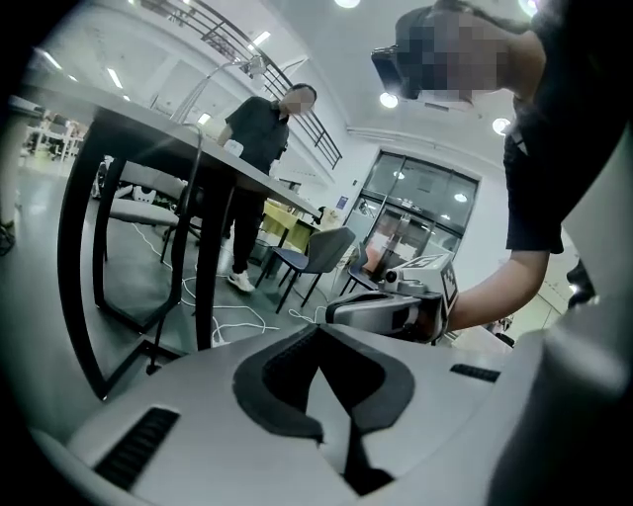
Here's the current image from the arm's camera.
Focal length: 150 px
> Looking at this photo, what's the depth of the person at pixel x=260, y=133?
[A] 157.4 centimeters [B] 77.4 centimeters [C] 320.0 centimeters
B
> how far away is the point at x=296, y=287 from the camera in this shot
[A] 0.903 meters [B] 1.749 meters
B
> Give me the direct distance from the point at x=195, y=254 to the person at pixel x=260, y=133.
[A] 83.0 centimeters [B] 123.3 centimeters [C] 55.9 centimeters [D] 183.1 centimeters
B
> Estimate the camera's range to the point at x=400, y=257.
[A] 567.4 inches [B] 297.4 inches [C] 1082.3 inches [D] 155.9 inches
D
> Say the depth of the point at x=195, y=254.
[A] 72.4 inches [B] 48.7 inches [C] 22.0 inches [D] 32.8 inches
B
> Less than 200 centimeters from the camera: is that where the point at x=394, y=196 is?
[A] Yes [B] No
B
